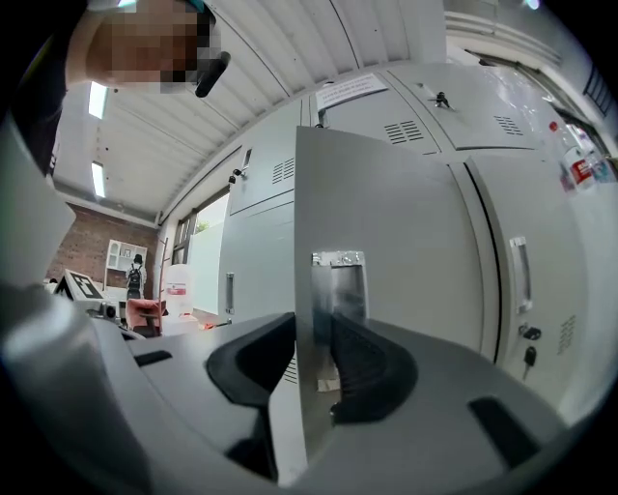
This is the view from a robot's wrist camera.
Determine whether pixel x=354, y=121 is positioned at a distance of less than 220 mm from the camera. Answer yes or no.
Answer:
No
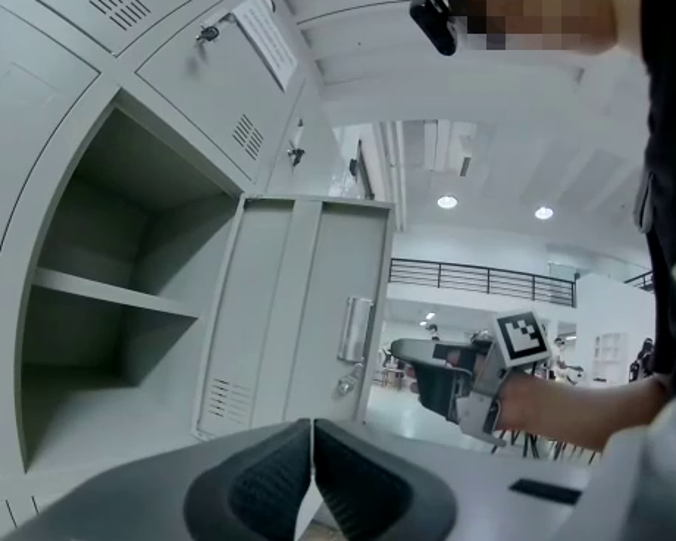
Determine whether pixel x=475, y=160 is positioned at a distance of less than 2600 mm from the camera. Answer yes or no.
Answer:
No
